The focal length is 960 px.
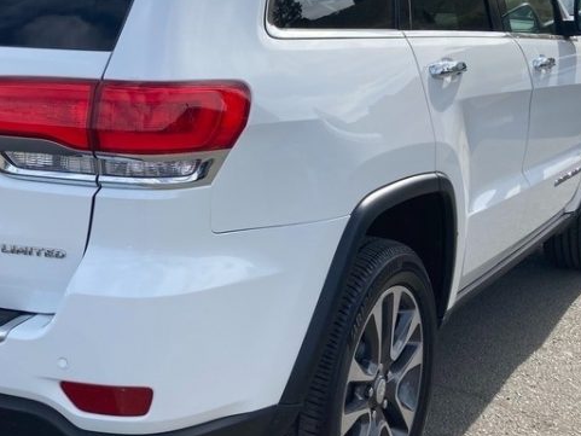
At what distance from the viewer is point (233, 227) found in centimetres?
223

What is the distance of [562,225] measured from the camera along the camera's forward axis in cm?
480

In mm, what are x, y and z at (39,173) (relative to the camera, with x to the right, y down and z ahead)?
(-568, -100, 2138)

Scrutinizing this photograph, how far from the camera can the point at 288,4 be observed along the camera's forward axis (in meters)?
2.56

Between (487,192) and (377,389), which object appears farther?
(487,192)

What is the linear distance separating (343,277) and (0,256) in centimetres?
89

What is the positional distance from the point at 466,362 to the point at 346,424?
5.35 feet

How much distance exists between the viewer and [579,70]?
4.76m

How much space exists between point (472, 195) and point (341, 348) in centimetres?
113

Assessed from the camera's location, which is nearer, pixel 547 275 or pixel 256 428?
pixel 256 428

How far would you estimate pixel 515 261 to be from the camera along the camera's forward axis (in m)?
4.18

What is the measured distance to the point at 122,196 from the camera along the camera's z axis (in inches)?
82.6

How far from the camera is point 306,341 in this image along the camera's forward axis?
8.08 ft

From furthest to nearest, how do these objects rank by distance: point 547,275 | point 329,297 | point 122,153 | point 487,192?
point 547,275 → point 487,192 → point 329,297 → point 122,153

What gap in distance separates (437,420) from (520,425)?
0.98 ft

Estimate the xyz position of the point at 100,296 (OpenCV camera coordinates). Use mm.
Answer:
(-416, 172, 2096)

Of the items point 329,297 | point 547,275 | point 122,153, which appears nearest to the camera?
point 122,153

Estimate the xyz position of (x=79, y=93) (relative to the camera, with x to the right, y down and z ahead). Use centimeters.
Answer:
(-47, -28, 210)

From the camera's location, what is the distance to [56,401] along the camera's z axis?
7.16 feet

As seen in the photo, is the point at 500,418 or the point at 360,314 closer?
the point at 360,314

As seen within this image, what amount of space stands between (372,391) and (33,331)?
1159mm

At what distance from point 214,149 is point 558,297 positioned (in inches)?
135

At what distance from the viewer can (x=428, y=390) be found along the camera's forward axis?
324cm
